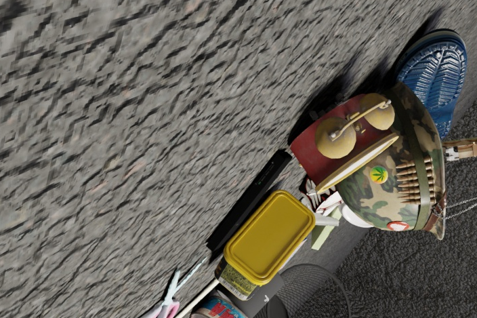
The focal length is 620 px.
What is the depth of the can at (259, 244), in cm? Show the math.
Opposite edges: (302, 203), (226, 289)
True size ~ 15.6 cm
Size in the image = sqrt((302 - 226)**2 + (289 - 203)**2) = 115 px
Depth = focal length * true size / size in the image = 620 * 15.6 / 115 = 84.1 cm
